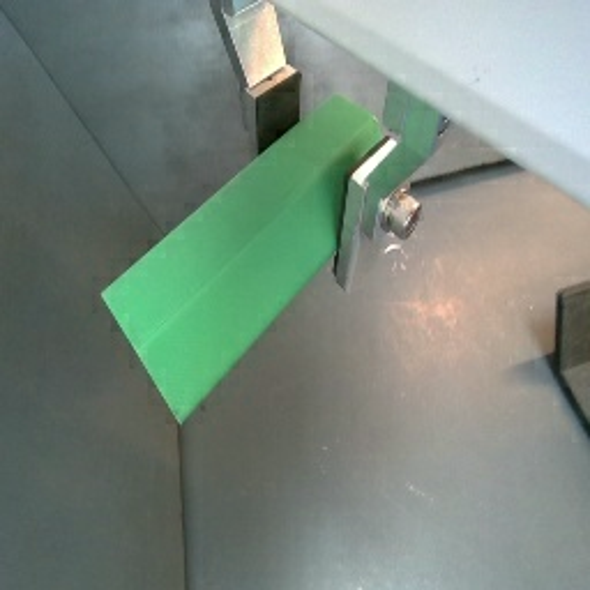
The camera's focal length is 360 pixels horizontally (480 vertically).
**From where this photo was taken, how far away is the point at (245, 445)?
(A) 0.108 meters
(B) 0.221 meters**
B

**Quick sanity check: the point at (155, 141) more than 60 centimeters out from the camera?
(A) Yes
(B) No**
B

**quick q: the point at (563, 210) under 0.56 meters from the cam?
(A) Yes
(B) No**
A

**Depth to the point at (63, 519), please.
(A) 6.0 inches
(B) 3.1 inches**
A

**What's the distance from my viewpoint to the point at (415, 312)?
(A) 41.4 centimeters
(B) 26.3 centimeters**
B

